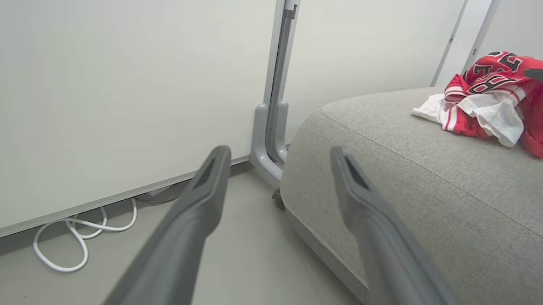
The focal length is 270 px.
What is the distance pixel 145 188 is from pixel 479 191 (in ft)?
2.083

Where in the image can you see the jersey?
(508, 92)

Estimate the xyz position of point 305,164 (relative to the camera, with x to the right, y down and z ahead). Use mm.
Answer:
(65, 22, 496)

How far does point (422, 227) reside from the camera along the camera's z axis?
32.9 cm

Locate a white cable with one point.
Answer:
(78, 240)

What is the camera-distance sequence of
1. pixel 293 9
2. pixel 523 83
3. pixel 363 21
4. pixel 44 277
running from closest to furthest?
pixel 523 83, pixel 44 277, pixel 293 9, pixel 363 21

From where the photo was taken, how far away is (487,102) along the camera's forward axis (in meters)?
0.361

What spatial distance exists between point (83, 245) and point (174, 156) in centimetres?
25.2

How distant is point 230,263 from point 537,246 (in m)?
0.501

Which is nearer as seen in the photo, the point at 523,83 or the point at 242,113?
the point at 523,83

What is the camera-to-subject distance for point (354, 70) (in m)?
0.896

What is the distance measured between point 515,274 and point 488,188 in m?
0.094

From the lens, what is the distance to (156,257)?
6.6 cm

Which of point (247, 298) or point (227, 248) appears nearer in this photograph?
point (247, 298)

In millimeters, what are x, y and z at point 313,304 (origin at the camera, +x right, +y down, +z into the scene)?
(82, 293, 516)

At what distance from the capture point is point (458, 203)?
303 mm

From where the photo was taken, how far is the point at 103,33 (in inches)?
17.09

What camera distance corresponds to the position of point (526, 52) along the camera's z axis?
99.0 cm

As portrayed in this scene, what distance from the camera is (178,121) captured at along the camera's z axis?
0.600 metres
